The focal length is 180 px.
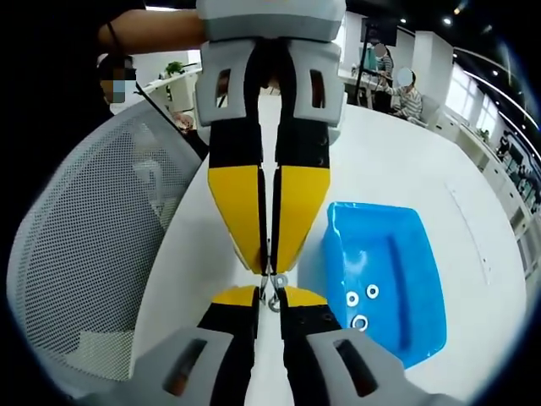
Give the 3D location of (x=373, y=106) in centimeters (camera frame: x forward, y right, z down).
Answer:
(171.3, 126.6, -125.7)

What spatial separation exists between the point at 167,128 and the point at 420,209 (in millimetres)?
456

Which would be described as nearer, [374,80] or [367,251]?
[367,251]

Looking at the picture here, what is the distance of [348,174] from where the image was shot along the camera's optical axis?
0.288 metres

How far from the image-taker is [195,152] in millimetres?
301

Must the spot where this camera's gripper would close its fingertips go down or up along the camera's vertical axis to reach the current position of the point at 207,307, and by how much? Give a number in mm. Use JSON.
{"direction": "down", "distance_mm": 39}

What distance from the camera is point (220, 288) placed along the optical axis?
0.540ft

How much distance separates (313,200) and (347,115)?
57.6cm

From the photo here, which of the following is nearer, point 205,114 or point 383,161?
point 205,114

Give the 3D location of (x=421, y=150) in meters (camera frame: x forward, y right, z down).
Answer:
(0.393, 0.467, -0.174)

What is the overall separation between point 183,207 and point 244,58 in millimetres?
214

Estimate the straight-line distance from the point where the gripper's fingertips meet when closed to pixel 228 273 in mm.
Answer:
71

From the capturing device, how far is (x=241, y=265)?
183mm

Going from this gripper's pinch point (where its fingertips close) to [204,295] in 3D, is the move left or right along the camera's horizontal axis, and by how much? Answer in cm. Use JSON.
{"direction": "left", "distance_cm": 7.3}

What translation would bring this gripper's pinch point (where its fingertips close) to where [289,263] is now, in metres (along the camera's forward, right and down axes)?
(-0.051, 0.004, -0.037)

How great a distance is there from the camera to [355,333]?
0.051 m

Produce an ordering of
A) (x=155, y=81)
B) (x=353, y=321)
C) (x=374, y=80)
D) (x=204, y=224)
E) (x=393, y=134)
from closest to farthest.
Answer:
(x=353, y=321) < (x=204, y=224) < (x=393, y=134) < (x=374, y=80) < (x=155, y=81)

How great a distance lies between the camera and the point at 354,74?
62.03 inches

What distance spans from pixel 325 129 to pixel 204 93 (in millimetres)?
60

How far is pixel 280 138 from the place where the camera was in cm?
7.2

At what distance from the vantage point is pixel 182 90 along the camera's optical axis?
240.4 centimetres

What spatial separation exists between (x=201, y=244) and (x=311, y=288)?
5.26 inches

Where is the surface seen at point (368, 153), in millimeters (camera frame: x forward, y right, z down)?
(342, 212, -117)

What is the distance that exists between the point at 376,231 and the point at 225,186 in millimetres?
199

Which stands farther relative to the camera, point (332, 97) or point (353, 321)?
point (353, 321)

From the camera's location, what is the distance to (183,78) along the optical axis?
2220mm

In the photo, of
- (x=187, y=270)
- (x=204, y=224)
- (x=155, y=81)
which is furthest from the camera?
(x=155, y=81)
